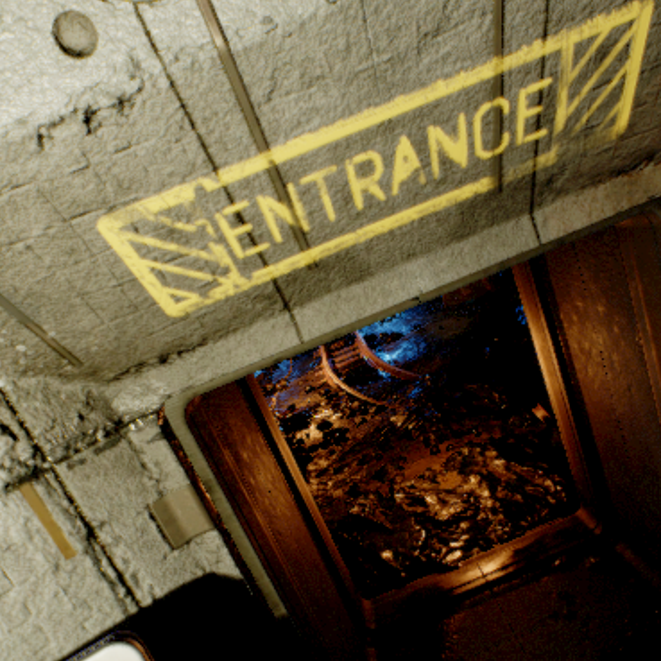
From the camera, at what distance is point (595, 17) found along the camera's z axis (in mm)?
1471

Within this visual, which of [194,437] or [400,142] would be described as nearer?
[400,142]

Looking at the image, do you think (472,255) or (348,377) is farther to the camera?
(348,377)

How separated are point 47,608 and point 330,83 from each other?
1.67 meters

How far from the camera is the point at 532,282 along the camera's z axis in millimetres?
3551

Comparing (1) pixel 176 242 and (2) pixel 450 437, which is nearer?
(1) pixel 176 242

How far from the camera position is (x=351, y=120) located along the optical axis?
149 centimetres

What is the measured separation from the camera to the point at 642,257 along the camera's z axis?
7.41 ft

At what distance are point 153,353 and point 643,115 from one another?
65.1 inches

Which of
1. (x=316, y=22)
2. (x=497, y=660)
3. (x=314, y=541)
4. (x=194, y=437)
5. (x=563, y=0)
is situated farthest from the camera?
(x=314, y=541)

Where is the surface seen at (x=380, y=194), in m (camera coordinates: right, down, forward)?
(0.15, -0.37, 1.67)

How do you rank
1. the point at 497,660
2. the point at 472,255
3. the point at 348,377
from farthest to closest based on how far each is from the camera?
the point at 348,377 > the point at 497,660 > the point at 472,255

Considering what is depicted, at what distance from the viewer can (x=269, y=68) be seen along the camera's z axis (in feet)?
4.43

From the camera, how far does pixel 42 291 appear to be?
5.21 feet

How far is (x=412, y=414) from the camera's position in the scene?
7221mm

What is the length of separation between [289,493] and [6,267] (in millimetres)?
2417

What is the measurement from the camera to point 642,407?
277 cm

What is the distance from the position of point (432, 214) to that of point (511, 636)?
2.87 meters

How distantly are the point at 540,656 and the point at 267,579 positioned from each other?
6.54 ft

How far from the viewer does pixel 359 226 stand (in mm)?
1737

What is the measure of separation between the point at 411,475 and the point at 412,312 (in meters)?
8.55

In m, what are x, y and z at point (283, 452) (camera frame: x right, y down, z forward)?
(-0.29, 0.81, 3.70)

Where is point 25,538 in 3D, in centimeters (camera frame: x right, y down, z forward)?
(-90, 63, 172)
